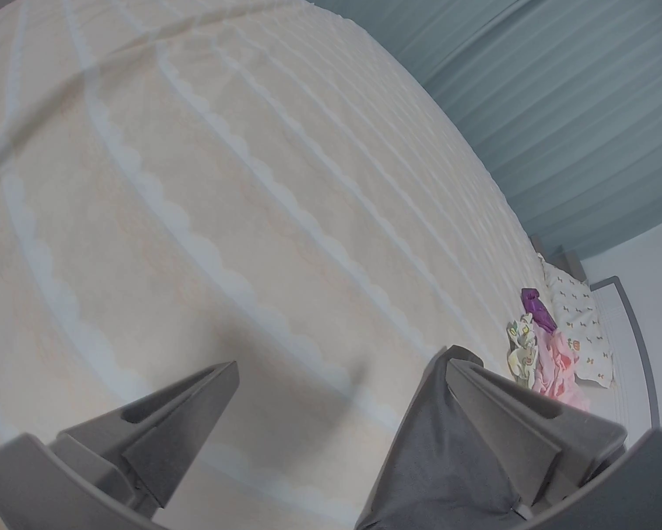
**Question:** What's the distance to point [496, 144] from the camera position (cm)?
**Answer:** Around 104.0 cm.

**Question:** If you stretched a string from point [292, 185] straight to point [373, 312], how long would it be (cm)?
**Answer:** roughly 12.3 cm

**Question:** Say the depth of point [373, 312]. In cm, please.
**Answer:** The depth is 18.1 cm.

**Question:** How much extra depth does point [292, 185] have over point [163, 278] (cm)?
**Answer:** It's 7.3 cm farther away.

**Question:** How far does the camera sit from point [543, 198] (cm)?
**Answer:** The camera is 106.0 cm from point [543, 198].

